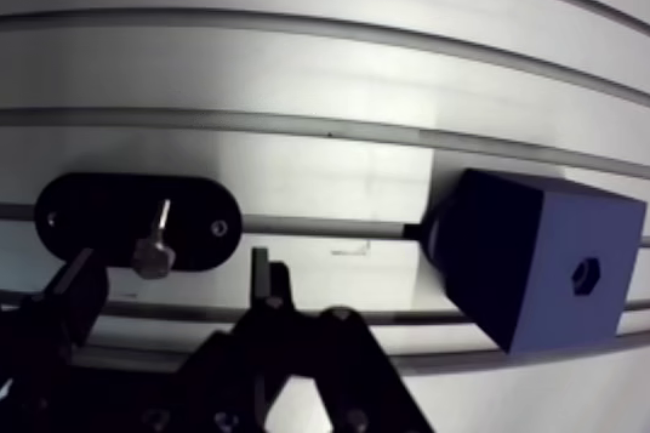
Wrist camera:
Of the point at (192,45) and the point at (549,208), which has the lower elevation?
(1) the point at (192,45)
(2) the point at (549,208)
1

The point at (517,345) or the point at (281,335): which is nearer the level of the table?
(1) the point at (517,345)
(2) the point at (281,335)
1

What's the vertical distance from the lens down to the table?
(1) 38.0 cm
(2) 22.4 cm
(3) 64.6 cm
2

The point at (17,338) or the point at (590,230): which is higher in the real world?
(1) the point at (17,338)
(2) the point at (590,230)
1

